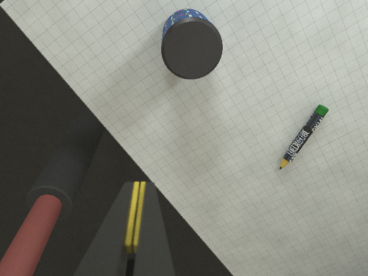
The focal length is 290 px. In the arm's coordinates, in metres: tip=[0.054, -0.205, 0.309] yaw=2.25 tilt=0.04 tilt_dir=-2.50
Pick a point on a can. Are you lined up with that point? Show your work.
Can: at (190, 45)
Going straight down, the gripper lands at: (160, 29)
Error right in the image ≈ 0.039 m
Error up in the image ≈ -0.002 m
Image right, in the arm's axes = (cos(yaw), sin(yaw)) = (cos(2.25), sin(2.25)) = (-0.628, 0.778)
Image up, in the arm's axes = (-sin(yaw), cos(yaw)) = (-0.778, -0.628)
Move = error right * image right + error up * image up = 0.039 * (-0.628, 0.778) + (-0.002) * (-0.778, -0.628) = (-0.023, 0.032) m
Goal = tip + move = (0.054, -0.205) + (-0.023, 0.032) = (0.031, -0.173) m
Length of the move = sqrt((-0.023)^2 + 0.032^2) = 0.039 m
Lined up (within 0.02 m)? 0.039 >= 0.02, so no
